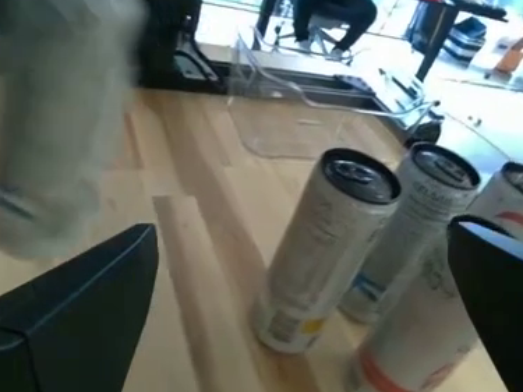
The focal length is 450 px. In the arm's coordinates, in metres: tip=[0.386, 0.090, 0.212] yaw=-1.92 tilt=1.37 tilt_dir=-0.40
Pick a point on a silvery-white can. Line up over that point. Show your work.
Silvery-white can: pixel (420, 339)
Where the gripper would land: below the image
Offset right in the image ≈ 0.123 m
Offset up in the image ≈ 0.091 m
Image right, in the arm's axes = (cos(yaw), sin(yaw)) = (cos(-1.92), sin(-1.92)) = (-0.342, -0.940)
Image up, in the arm's axes = (-sin(yaw), cos(yaw)) = (0.940, -0.342)
Move = offset right · image right + offset up · image up = 0.123 · (-0.342, -0.940) + 0.091 · (0.940, -0.342) = (0.043, -0.147) m
Goal = tip + move = (0.386, 0.090) + (0.043, -0.147) = (0.429, -0.057) m
Distance to move = √(0.043² + (-0.147)²) = 0.153 m
Already lined up (within 0.02 m)? 0.153 ≥ 0.02, so no
